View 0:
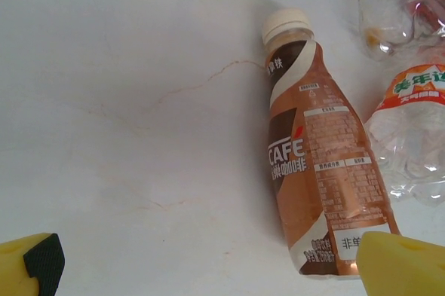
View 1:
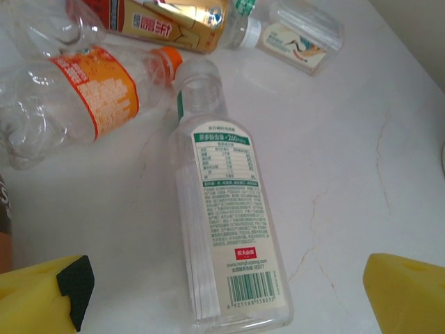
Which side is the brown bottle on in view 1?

left

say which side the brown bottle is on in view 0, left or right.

right

